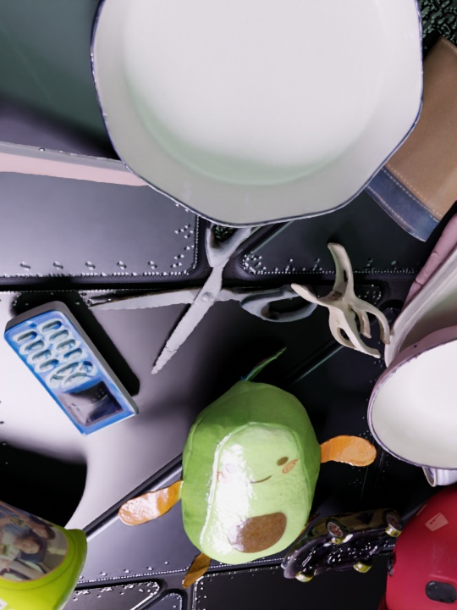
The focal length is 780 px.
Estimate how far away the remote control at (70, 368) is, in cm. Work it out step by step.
Opposite edges: (26, 311), (109, 425)
Real size across the line of sight ≈ 10.9 cm
Size in pixels = √((109 − 26)² + (425 − 311)²) = 141 px
Distance from the camera = focal length × real size / size in pixels = 780 × 10.9 / 141 = 60.3 cm
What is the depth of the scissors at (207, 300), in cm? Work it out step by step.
Opposite edges: (151, 372), (290, 285)
Real size across the line of sight ≈ 12.6 cm
Size in pixels = √((290 − 151)² + (372 − 285)²) = 164 px
Distance from the camera = focal length × real size / size in pixels = 780 × 12.6 / 164 = 59.9 cm
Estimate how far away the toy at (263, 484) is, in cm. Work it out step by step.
Opposite edges: (185, 588), (344, 435)
Real size across the line of sight ≈ 19.2 cm
Size in pixels = √((344 − 185)² + (588 − 435)²) = 221 px
Distance from the camera = focal length × real size / size in pixels = 780 × 19.2 / 221 = 67.8 cm
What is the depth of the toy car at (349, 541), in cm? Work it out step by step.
Opposite edges: (286, 554), (398, 536)
Real size across the line of sight ≈ 11.2 cm
Size in pixels = √((398 − 286)² + (554 − 536)²) = 113 px
Distance from the camera = focal length × real size / size in pixels = 780 × 11.2 / 113 = 77.3 cm
